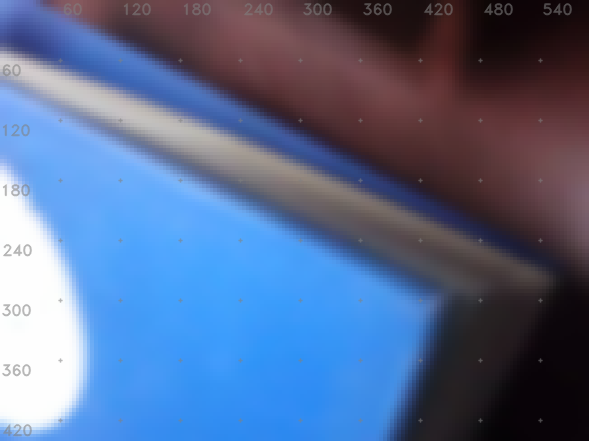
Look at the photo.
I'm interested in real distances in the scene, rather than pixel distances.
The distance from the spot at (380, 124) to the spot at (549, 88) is 4.1 cm.
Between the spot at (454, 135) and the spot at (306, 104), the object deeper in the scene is the spot at (306, 104).
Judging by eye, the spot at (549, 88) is 11.2 cm from the camera.
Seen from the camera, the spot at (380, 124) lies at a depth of 14.4 cm.
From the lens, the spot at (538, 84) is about 11.3 cm away.
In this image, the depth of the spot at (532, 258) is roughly 11.1 cm.
